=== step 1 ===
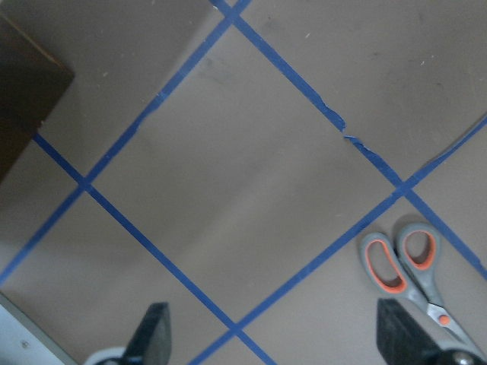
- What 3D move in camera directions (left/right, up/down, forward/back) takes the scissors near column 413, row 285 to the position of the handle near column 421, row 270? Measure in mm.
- right: 6 millimetres, up: 16 millimetres, back: 5 millimetres
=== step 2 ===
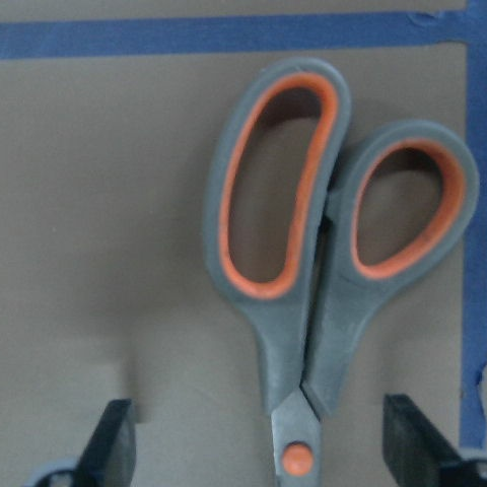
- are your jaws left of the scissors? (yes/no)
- yes
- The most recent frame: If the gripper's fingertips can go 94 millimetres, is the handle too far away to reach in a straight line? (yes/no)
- no
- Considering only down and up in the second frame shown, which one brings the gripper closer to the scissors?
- up
